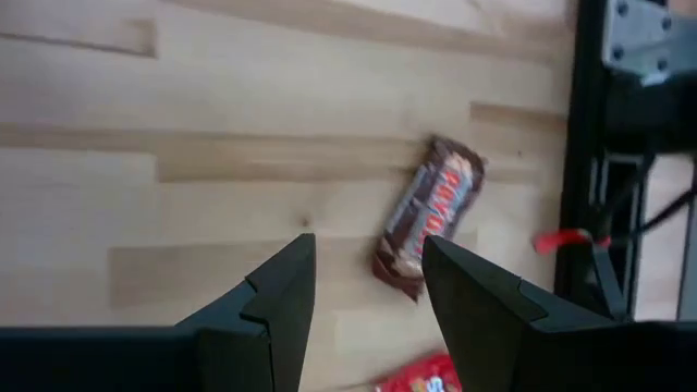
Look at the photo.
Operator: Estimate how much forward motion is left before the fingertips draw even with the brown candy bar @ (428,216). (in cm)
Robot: 9 centimeters
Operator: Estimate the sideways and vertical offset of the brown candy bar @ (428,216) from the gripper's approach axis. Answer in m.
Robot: right: 0.04 meters / down: 0.03 meters
